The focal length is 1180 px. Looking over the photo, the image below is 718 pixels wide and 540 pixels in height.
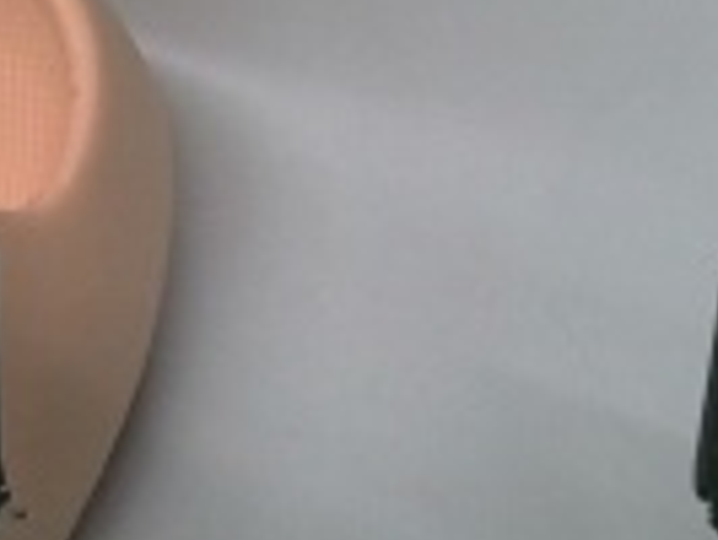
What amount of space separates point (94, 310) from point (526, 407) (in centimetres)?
5.9

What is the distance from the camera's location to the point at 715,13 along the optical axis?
209 millimetres

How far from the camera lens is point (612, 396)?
162mm

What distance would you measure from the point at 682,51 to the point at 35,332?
123 millimetres

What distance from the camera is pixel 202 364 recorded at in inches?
6.65

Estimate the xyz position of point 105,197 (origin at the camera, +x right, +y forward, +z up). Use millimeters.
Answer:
(-33, 149, 9)

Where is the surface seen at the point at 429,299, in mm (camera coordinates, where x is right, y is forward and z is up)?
(10, 174, -4)

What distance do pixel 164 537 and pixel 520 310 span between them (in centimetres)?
6.0

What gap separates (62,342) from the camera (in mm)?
138

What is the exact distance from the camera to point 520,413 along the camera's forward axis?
16.1cm

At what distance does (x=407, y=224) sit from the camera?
18.3 cm

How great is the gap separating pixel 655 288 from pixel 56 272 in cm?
8.6

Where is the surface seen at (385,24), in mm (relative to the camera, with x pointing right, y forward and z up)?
(4, 213, 45)

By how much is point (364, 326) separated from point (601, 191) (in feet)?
0.144

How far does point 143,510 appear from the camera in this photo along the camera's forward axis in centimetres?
15.5

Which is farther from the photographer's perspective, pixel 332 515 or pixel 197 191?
pixel 197 191

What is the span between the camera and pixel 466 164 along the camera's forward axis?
190mm

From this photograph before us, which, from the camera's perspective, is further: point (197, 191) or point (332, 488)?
point (197, 191)

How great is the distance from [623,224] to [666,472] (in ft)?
0.137

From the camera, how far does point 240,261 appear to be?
7.09 inches
